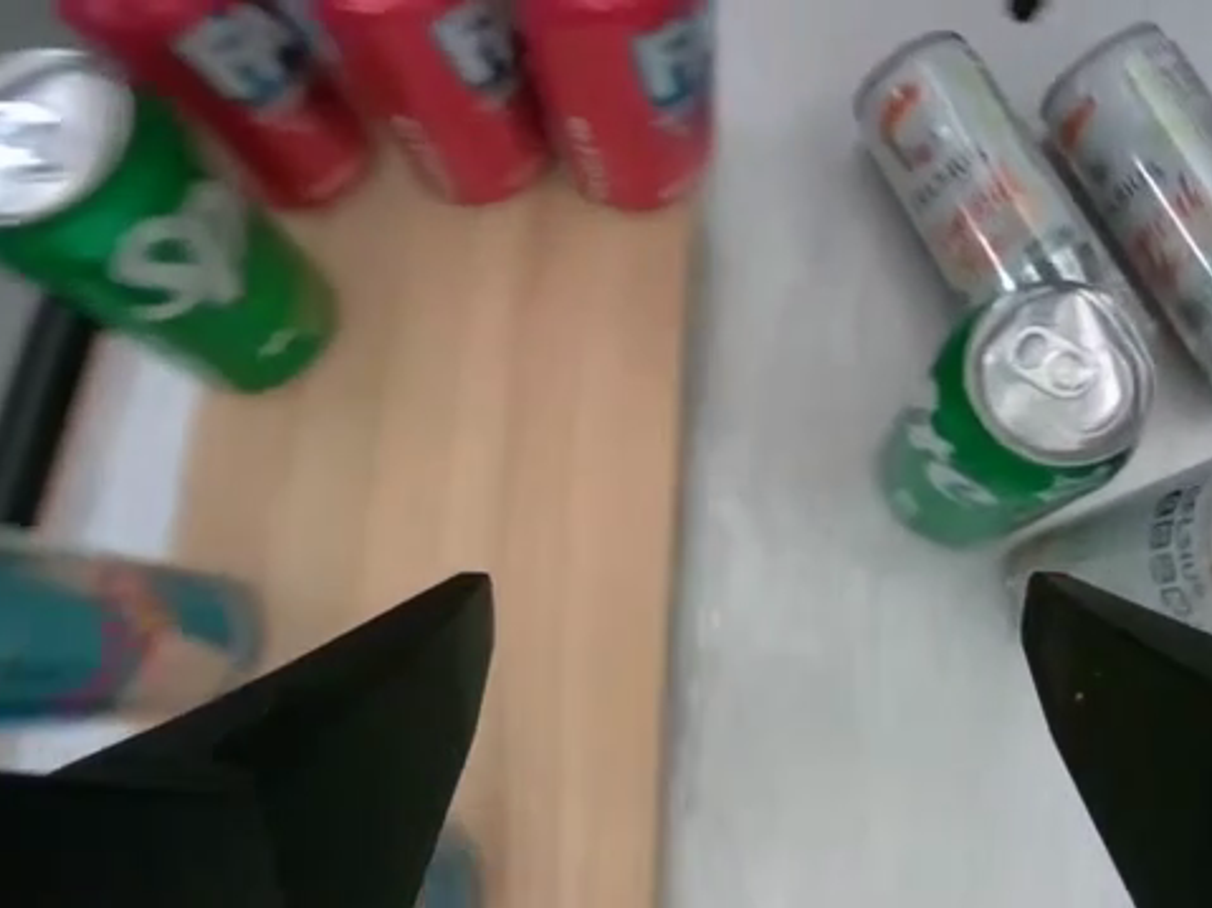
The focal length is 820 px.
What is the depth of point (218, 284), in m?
0.258
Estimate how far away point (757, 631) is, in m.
0.336
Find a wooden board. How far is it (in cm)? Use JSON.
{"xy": [469, 446], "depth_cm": 31.5}
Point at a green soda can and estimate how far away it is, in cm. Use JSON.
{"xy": [79, 190], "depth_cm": 21.2}
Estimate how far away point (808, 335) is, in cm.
36.7
